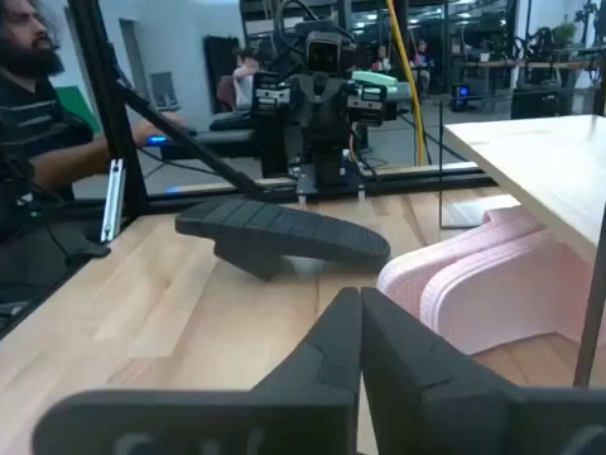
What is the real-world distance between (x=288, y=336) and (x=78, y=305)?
0.895 ft

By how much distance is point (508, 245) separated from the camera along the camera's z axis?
32.6cm

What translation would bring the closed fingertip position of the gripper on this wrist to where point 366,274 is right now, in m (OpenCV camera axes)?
(0.060, 0.037, 0.376)

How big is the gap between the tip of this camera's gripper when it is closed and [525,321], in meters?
0.295

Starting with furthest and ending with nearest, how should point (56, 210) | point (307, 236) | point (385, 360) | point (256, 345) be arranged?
point (56, 210) > point (307, 236) > point (256, 345) > point (385, 360)

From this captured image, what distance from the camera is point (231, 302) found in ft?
1.517

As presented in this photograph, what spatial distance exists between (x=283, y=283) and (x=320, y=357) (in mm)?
424

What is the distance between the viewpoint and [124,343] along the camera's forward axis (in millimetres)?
414

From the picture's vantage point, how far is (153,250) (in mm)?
625

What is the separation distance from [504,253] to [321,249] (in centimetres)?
20.5

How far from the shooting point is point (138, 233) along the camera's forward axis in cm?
70.5

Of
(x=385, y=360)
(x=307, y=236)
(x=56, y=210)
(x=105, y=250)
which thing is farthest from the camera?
(x=56, y=210)

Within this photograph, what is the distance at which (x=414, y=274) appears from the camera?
0.340 metres

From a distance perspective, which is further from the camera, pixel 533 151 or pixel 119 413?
pixel 533 151

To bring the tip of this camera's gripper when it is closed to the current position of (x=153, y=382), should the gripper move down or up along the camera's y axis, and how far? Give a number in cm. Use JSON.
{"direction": "down", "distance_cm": 11.3}

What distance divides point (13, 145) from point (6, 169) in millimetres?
53

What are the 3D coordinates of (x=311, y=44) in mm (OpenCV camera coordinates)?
(12, -249, 560)

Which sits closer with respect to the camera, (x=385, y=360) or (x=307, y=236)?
(x=385, y=360)

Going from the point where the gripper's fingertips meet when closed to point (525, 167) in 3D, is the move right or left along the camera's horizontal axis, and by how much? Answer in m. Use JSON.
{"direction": "right", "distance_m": 0.167}

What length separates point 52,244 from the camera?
694mm

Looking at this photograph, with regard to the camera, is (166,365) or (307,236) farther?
(307,236)

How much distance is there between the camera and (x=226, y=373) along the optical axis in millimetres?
354

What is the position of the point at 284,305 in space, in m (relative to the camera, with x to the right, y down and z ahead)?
(-0.019, 0.084, 0.444)

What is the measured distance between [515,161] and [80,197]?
2.689 ft

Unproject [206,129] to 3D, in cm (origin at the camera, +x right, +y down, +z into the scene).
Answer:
(-28.4, -28.9, 123.5)

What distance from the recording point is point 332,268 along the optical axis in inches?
20.00

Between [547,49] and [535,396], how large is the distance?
18.189 ft
